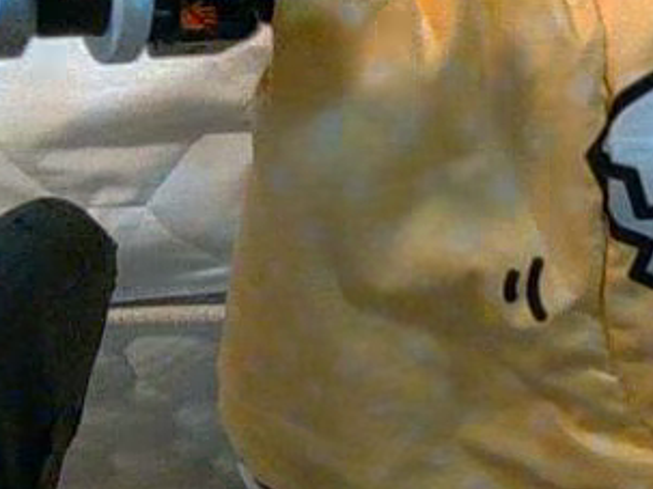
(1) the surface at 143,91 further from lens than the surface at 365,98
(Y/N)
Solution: Y.
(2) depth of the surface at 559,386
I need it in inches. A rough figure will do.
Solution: 14
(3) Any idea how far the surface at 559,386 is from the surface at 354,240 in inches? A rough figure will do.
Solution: 4
